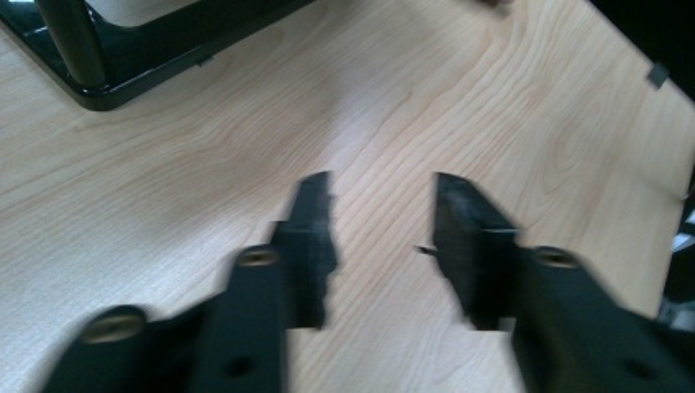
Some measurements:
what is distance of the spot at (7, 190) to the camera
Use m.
0.157 m

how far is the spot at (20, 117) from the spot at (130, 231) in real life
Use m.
0.077 m

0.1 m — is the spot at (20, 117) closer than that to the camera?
no

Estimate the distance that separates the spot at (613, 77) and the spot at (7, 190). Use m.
0.519 m

